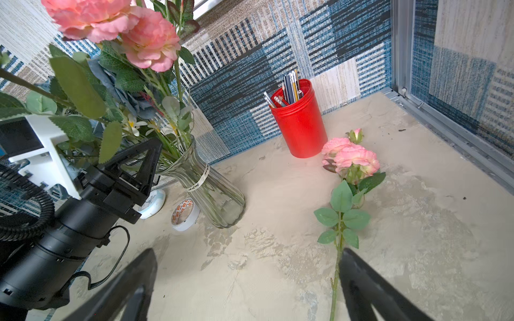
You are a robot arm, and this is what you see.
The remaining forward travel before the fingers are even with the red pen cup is 343 mm.
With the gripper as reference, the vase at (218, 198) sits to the left.
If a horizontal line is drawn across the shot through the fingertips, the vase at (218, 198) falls above it.
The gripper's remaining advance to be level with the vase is 258 mm.
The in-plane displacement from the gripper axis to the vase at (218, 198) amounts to 81 mm to the left and 164 mm down.
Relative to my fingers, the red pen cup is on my right.
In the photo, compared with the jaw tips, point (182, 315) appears lower.
